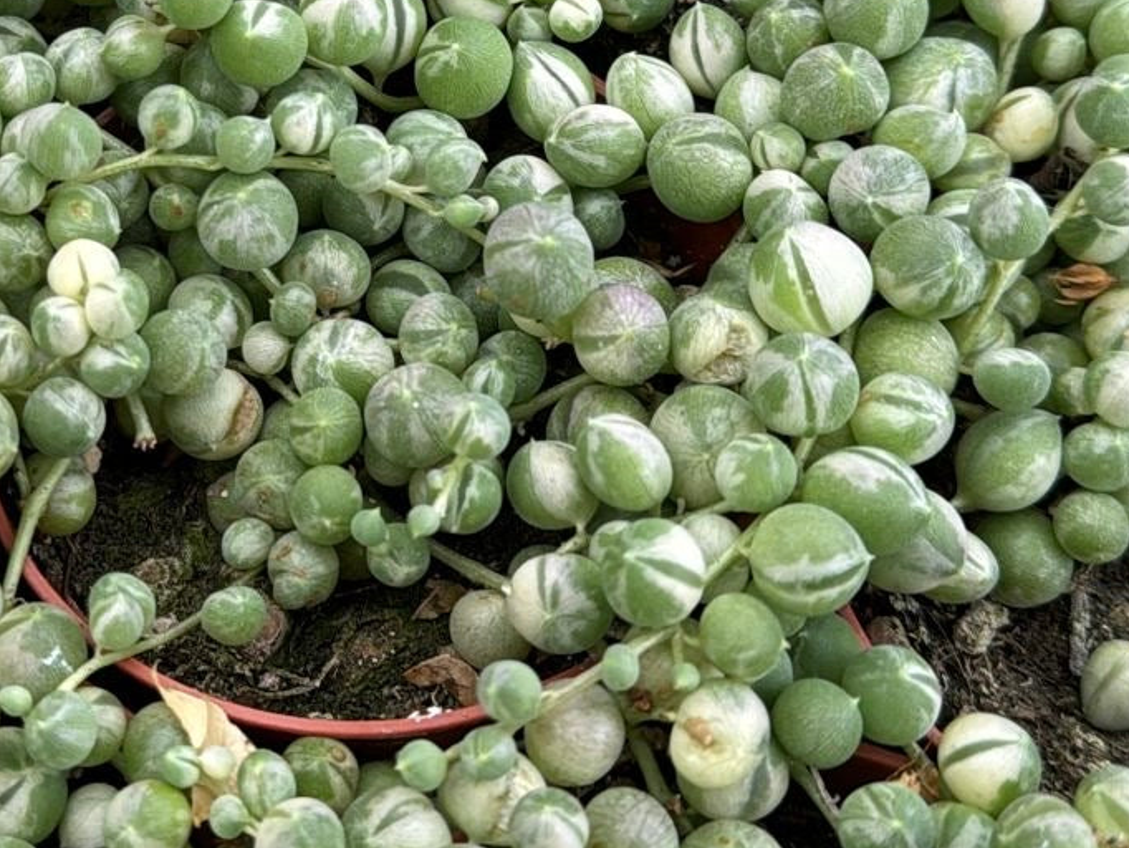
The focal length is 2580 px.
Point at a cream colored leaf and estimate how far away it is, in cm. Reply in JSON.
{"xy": [207, 739], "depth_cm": 23.6}
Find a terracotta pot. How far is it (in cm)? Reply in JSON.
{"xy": [260, 716], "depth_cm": 24.2}
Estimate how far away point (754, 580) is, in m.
0.23
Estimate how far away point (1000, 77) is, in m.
0.26
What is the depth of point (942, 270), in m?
0.24
